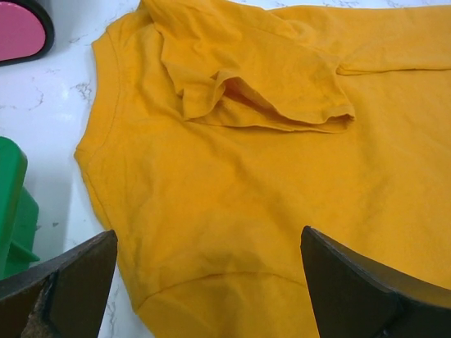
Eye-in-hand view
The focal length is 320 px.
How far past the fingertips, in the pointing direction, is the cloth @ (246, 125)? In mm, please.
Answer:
129
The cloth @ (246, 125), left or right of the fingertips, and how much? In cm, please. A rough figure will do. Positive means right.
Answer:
3
